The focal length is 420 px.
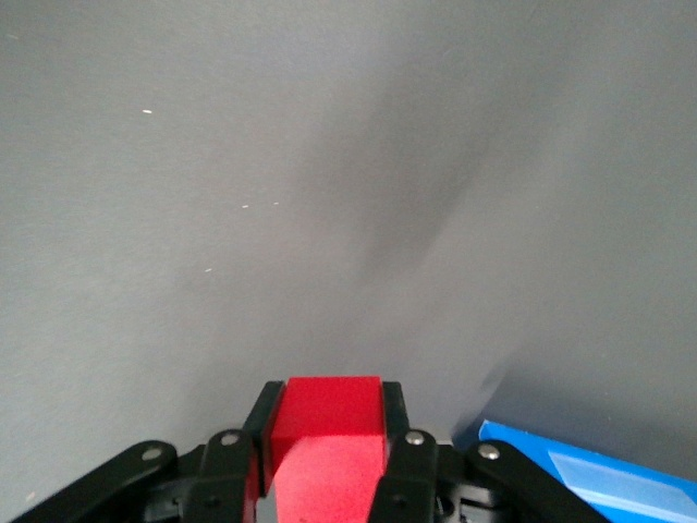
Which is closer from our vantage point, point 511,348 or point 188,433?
point 188,433

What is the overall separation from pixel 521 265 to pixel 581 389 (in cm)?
12.9

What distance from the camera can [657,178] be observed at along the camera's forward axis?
0.295 m

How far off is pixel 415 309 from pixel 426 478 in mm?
193

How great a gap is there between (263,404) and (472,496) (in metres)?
0.070

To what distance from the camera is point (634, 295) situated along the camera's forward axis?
0.319 metres

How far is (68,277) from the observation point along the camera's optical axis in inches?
9.18

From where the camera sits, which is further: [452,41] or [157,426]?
[157,426]

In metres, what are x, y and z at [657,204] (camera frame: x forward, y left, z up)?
(0.301, -0.221, 0.043)

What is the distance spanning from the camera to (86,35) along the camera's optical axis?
203 millimetres

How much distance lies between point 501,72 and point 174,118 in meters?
0.189

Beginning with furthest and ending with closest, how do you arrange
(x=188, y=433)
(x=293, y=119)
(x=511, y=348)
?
(x=511, y=348)
(x=188, y=433)
(x=293, y=119)

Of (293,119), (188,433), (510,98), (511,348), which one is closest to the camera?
(293,119)

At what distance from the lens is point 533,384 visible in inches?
12.79

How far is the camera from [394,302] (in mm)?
280

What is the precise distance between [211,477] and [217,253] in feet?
0.550

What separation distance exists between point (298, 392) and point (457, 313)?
6.88 inches

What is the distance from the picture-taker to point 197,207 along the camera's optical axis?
0.237 meters

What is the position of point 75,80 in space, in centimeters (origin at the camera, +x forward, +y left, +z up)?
(20.7, 13.7, 9.1)

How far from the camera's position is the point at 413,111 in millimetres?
246

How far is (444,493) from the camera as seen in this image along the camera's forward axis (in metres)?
0.104

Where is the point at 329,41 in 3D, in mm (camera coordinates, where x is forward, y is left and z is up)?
(226, 12, 119)

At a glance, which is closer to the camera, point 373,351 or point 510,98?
point 510,98
